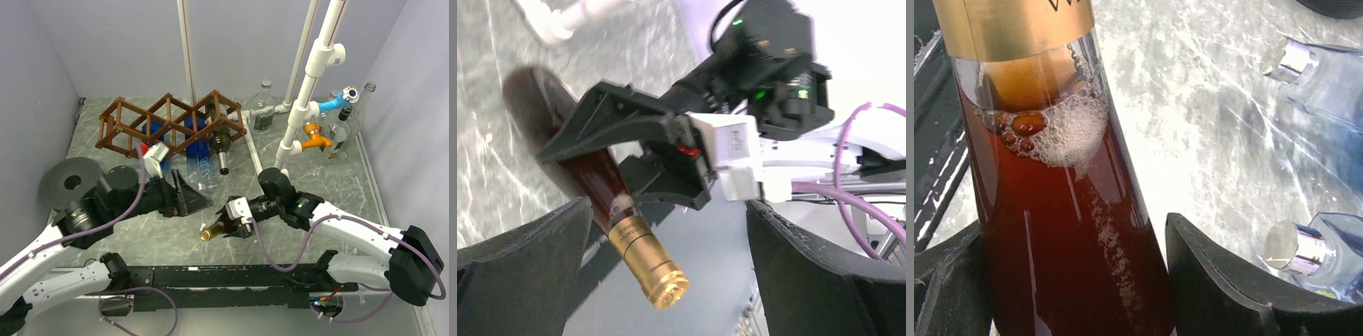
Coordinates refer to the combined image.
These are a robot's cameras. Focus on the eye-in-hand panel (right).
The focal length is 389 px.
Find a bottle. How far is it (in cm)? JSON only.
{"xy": [1063, 194], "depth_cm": 9.9}
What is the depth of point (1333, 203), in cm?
37.7
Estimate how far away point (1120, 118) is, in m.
0.337
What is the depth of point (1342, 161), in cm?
39.9
